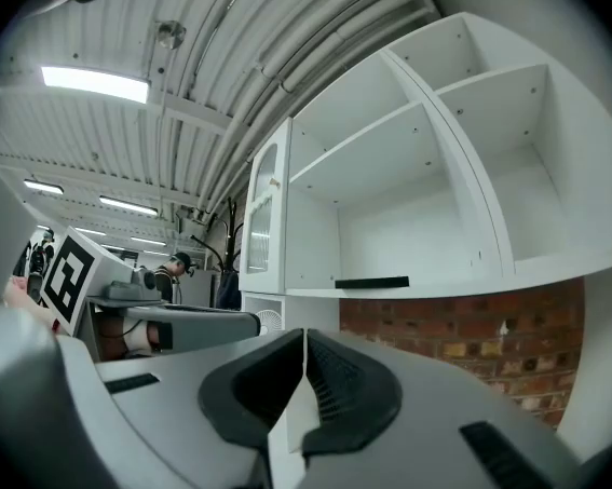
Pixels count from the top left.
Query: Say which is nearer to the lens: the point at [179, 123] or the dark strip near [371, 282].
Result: Of the point at [179, 123] and the dark strip near [371, 282], the shallower in depth is the dark strip near [371, 282].
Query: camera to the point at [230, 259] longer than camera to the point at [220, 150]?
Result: no
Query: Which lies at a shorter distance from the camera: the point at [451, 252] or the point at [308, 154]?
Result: Of the point at [451, 252] and the point at [308, 154], the shallower in depth is the point at [451, 252].
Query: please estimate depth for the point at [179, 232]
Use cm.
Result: The camera sees the point at [179, 232] at a depth of 341.2 cm.
